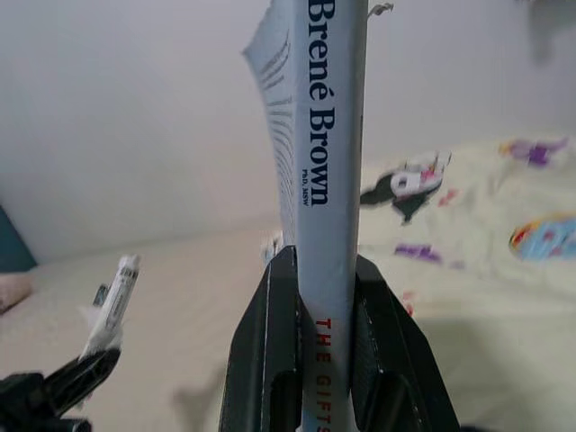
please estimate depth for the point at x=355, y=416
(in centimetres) 7.9 cm.
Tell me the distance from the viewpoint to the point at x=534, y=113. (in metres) 0.835 m.
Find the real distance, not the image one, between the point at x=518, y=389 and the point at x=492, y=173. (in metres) 0.681 m.
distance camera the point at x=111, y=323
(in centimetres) 33.1 cm.
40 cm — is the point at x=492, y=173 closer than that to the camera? Nope.
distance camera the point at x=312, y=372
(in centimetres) 7.9 cm.
